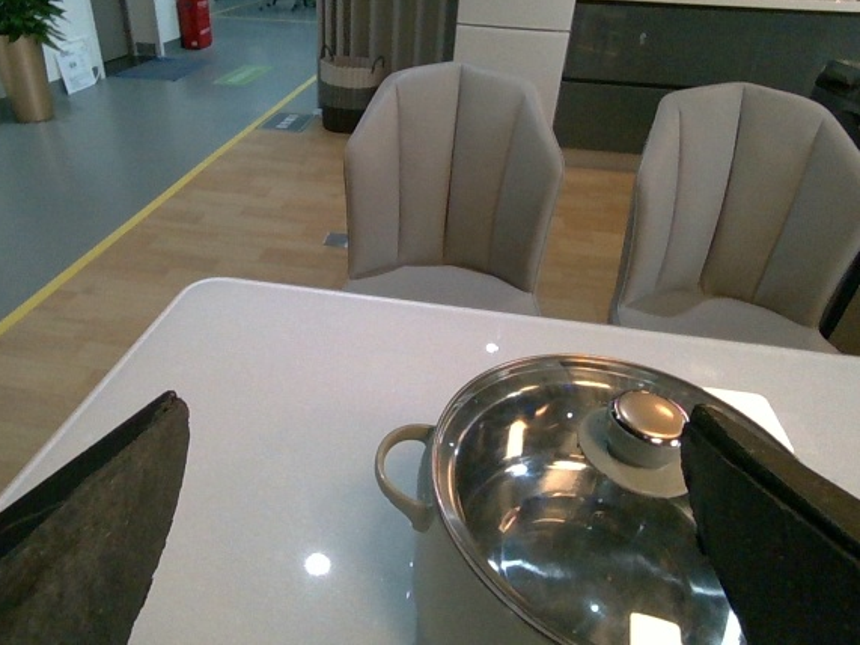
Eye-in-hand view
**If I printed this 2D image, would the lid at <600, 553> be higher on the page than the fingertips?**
No.

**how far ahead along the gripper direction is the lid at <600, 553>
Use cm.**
20.4cm.

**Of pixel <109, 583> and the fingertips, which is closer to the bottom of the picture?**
Pixel <109, 583>.

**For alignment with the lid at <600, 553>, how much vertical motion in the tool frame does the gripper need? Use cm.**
31.1cm down.

